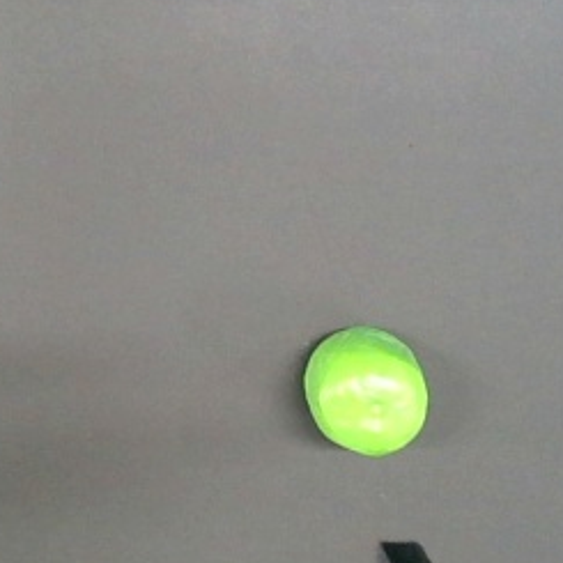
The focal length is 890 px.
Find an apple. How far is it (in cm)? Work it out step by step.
Position in the image: (366, 391)
Edge pixels: (365, 327), (365, 456)
Size in the image = 456 - 327 = 129 px
Physical size: about 8.1 cm
Depth = focal length * physical size / size in the image = 890 * 8.1 / 129 = 55.9 cm
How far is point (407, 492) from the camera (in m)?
0.61
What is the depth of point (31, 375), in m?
0.61
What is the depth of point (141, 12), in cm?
56.3
